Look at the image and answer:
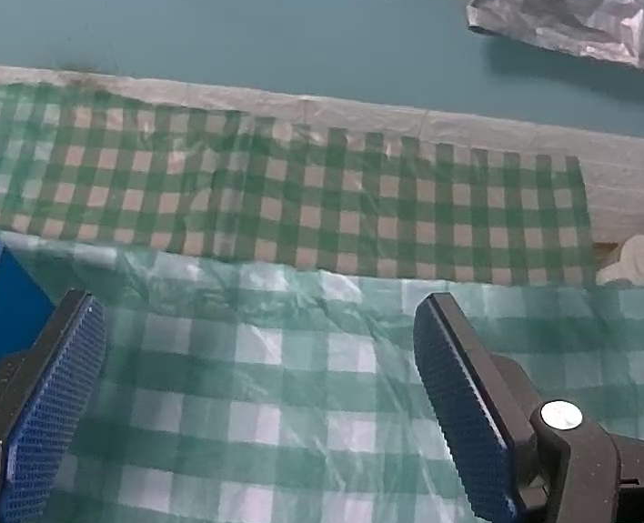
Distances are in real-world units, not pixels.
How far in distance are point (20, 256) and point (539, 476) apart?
0.440 m

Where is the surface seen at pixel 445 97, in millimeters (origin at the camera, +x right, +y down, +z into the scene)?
(198, -251, 845)

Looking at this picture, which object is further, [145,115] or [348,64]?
[145,115]

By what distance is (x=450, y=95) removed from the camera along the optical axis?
84.0cm

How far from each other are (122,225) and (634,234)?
3.535 ft

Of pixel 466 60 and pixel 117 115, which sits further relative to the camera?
pixel 117 115

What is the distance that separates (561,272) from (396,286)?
1.665 feet

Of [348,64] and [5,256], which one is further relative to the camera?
[348,64]

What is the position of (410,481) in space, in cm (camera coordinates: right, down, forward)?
(6.6, 16.1, 38.4)

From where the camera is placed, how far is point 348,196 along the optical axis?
2.839ft

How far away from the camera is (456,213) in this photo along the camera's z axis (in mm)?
876

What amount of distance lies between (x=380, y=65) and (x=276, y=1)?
7.43 inches

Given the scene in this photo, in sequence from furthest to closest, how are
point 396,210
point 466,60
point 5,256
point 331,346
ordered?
point 396,210
point 466,60
point 331,346
point 5,256

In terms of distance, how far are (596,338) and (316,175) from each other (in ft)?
1.757

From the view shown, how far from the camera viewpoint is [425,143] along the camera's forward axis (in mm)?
904

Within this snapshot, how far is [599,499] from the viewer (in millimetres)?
66

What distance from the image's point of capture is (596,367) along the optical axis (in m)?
0.427

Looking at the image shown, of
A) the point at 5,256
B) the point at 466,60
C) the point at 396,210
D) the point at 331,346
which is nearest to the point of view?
the point at 5,256

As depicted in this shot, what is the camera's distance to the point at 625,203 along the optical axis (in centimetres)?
106.0

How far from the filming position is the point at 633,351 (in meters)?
0.433

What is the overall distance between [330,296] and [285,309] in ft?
0.121

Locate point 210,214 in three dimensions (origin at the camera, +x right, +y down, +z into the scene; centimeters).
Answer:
(-16.4, -6.9, 81.6)

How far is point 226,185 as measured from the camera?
0.833m
